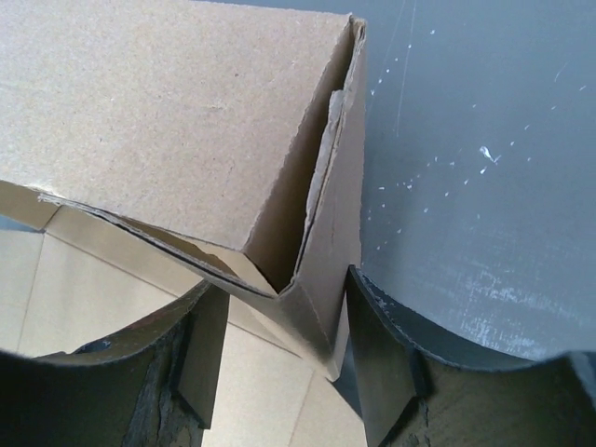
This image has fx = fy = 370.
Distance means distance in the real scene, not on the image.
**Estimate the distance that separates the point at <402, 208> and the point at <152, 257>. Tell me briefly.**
Close to 190 mm.

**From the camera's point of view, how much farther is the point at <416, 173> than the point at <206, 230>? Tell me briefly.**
Roughly 150 mm.

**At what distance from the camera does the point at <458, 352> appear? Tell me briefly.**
Somewhere near 71 mm.

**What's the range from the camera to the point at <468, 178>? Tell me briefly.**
Estimated at 222 mm.

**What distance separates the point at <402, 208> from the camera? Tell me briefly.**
About 232 mm.

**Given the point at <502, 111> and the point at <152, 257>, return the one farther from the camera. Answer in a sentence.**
It's the point at <152, 257>.

